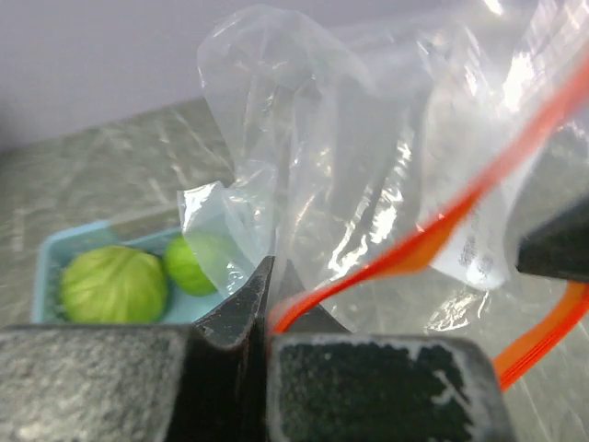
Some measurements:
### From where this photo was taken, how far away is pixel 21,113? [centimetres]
54.9 centimetres

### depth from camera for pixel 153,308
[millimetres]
351 millimetres

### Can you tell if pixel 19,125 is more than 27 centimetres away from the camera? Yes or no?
yes

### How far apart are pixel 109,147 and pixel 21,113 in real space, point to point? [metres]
0.134 metres

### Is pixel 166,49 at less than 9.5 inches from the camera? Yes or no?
no

